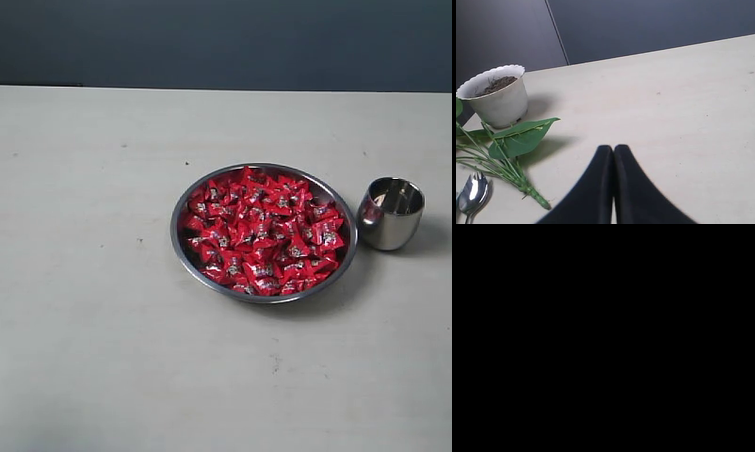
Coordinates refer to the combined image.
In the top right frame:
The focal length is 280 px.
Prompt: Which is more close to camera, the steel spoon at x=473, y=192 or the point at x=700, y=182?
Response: The point at x=700, y=182.

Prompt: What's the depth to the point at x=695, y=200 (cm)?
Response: 33.4 centimetres.

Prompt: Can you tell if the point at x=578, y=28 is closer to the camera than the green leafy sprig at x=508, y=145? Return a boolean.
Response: False

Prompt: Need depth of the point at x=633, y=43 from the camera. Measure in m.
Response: 1.013 metres.

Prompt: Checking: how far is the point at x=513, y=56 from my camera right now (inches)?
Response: 43.4 inches.

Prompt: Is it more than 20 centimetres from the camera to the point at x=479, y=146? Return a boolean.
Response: True

